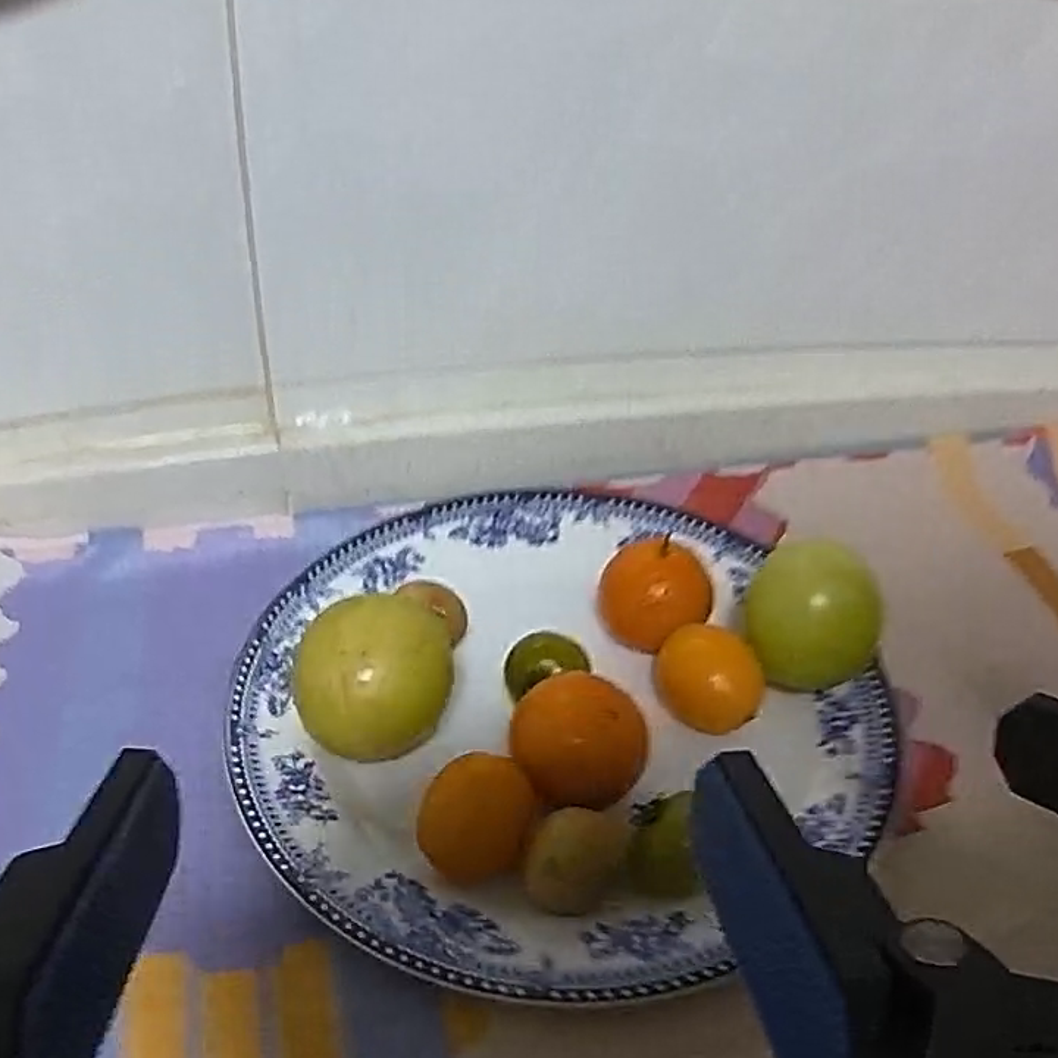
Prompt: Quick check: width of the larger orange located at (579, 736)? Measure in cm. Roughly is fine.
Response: That'd be about 4 cm.

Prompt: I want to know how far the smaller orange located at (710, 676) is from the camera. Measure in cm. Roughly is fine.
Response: Its depth is about 27 cm.

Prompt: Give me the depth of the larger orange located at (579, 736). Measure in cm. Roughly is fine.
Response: 24 cm, roughly.

